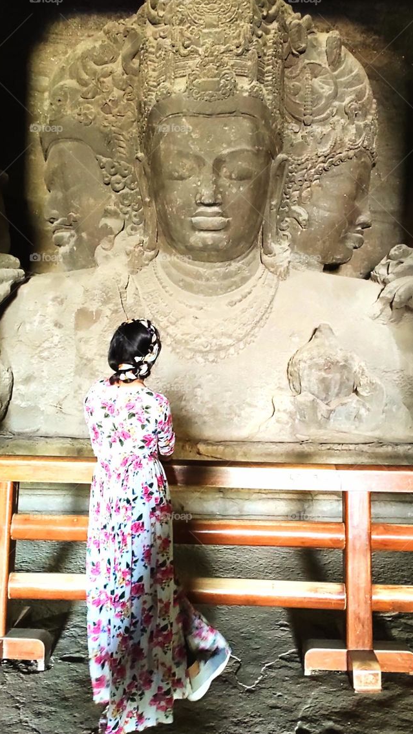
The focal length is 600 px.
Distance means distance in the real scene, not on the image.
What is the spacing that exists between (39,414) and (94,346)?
599 millimetres

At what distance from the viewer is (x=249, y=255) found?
168 inches

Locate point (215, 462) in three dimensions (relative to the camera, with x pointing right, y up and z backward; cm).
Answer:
(4, -38, -239)

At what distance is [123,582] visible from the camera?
2.00m

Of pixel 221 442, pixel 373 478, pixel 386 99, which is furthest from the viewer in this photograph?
pixel 386 99

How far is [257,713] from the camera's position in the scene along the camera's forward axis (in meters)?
2.18

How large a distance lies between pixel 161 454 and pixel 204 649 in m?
0.78

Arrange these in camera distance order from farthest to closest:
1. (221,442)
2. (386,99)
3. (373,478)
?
1. (386,99)
2. (221,442)
3. (373,478)

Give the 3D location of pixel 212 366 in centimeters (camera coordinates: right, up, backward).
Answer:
(4, 1, -413)

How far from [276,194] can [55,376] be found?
2021mm

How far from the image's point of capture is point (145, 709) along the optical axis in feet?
6.68

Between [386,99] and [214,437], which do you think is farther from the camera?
[386,99]

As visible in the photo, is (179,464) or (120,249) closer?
(179,464)

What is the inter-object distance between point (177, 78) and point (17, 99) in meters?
1.95

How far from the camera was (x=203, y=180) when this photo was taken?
3.89 meters

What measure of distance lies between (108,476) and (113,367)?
374 millimetres

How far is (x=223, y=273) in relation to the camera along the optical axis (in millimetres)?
4235

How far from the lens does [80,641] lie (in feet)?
8.61

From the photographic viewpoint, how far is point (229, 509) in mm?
3719

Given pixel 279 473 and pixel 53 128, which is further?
pixel 53 128

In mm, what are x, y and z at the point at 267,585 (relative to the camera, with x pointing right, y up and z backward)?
(246, -881, -2464)

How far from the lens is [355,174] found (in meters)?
4.43

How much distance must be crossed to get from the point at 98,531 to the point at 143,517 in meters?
0.19
